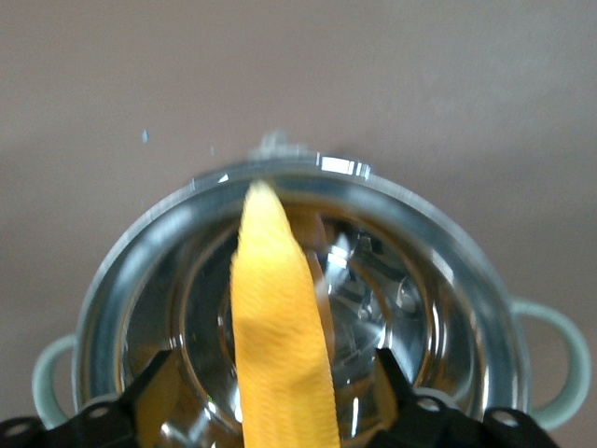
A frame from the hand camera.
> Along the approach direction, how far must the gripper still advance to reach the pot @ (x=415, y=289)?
5 cm forward.
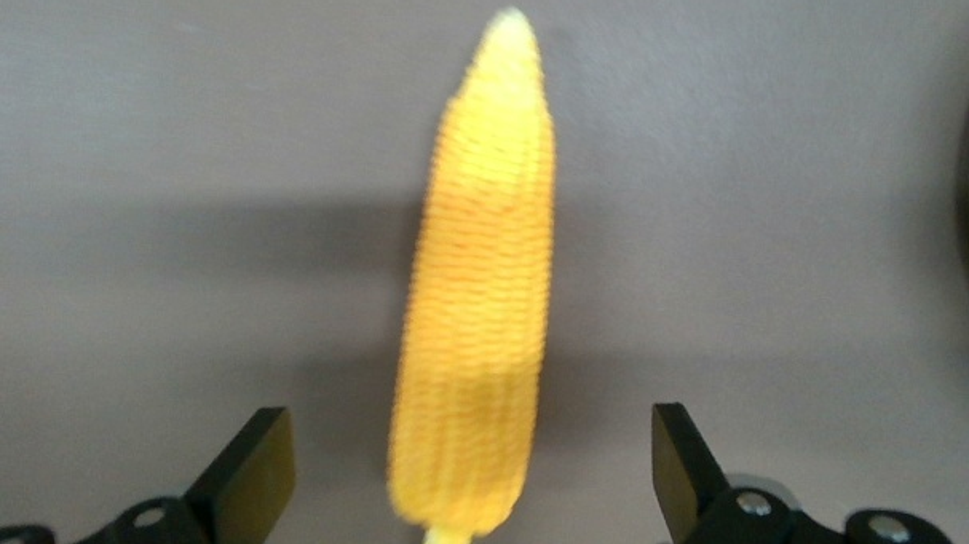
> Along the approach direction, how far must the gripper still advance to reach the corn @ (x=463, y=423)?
4 cm forward.
